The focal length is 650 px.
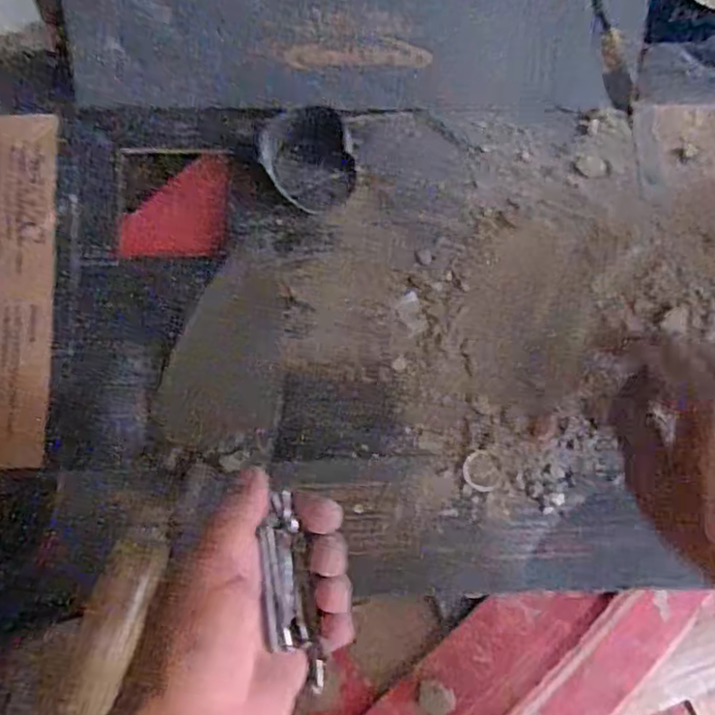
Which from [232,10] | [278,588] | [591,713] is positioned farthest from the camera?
[232,10]

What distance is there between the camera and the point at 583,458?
1.331 feet

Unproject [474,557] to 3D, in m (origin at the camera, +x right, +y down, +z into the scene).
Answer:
(0.072, 0.122, 0.396)

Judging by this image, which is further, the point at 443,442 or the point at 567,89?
the point at 567,89

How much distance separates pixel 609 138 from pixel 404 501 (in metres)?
0.305

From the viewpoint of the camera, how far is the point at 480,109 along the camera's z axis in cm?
47.4

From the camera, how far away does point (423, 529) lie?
1.317 ft

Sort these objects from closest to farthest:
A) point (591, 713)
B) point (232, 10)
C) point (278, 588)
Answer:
1. point (278, 588)
2. point (591, 713)
3. point (232, 10)

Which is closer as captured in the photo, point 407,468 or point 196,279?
point 407,468

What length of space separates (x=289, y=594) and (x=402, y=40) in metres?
0.374

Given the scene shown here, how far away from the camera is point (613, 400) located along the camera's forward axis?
413 mm

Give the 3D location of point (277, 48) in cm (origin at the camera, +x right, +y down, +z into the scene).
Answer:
(-5.6, -21.6, 45.2)

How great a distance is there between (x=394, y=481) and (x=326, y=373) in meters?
0.082

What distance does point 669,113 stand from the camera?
1.572 ft

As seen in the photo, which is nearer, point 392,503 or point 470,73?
point 392,503

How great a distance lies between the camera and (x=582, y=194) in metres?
0.465

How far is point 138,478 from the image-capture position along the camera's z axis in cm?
41.7

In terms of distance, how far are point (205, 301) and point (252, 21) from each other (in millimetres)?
195

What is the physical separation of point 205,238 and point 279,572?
24.6 centimetres

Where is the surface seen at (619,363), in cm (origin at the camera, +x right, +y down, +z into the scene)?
(17.1, 0.4, 42.3)

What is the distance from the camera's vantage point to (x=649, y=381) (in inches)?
16.48

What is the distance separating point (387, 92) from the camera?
469mm

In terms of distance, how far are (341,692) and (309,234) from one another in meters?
0.295
